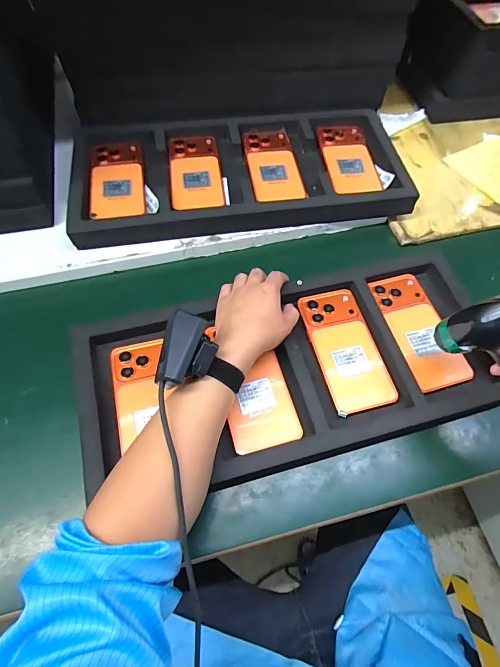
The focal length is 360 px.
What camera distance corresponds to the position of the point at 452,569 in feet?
3.107

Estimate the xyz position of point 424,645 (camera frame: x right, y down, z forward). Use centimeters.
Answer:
(21.8, 39.0, 39.6)

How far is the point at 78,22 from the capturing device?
537 millimetres

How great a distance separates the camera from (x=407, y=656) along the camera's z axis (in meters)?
0.378

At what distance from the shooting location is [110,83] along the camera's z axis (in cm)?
59.5

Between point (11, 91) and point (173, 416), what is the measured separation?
443mm

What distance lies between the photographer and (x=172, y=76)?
2.060 feet

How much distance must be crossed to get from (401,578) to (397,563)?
0.022 m

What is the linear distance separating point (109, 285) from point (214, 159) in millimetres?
252

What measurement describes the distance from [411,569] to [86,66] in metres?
0.864

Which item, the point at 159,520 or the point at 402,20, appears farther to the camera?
the point at 402,20

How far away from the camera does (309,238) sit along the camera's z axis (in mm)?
548

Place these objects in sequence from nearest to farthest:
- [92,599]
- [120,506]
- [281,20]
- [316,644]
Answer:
[92,599] → [120,506] → [316,644] → [281,20]

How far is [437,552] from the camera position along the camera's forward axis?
3.191 feet

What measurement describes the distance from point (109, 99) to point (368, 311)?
0.507 metres

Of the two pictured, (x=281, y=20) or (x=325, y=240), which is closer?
(x=325, y=240)

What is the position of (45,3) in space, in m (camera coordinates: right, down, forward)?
(-0.250, -0.399, 0.504)

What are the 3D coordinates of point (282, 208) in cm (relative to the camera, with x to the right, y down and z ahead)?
(4.7, -16.7, 52.4)

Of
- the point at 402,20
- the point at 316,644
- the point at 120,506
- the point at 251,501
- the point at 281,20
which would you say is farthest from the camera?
the point at 281,20

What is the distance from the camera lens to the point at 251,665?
0.405 meters

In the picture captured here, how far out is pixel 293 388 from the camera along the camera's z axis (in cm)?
40.6

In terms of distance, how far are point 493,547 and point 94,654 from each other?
1133 mm

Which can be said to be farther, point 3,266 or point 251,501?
point 3,266
